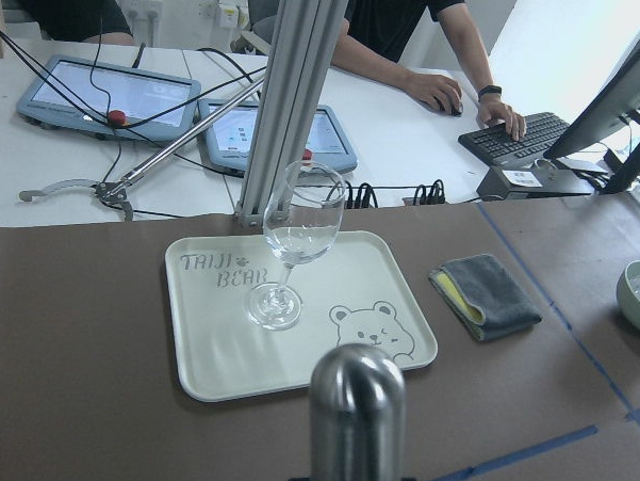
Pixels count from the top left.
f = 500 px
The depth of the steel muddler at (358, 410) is 13 centimeters.
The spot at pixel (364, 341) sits 59 centimeters from the camera.
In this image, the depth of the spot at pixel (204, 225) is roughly 66 centimeters.
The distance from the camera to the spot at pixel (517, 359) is 64 centimeters.
